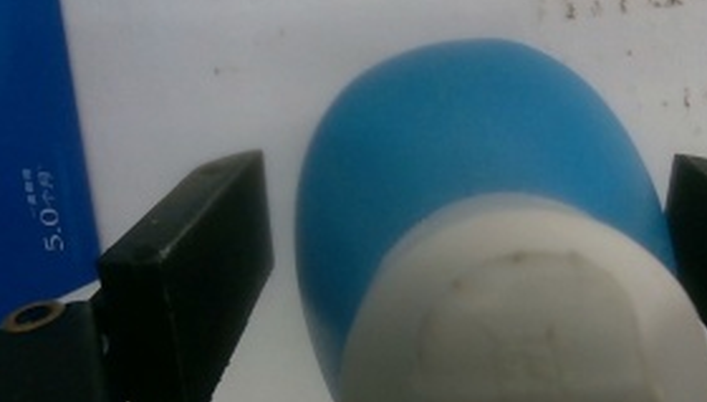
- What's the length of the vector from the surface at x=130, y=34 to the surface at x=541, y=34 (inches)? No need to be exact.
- 7 inches
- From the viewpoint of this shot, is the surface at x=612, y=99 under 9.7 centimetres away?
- nope
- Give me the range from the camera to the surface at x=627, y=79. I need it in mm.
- 214 millimetres
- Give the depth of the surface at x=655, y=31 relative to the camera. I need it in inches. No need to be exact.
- 8 inches
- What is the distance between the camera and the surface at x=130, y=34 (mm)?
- 237 millimetres
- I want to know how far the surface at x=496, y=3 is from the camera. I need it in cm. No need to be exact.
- 22 centimetres
